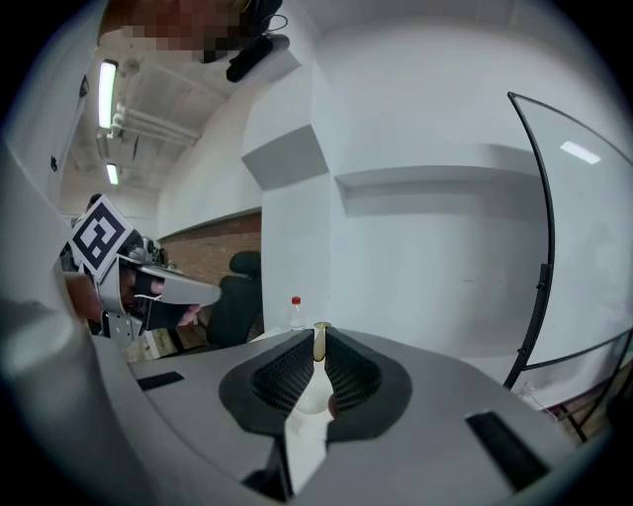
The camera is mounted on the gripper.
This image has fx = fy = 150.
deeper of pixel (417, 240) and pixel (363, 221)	Pixel (363, 221).
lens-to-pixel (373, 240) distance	640 mm.
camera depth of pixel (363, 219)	659 mm.
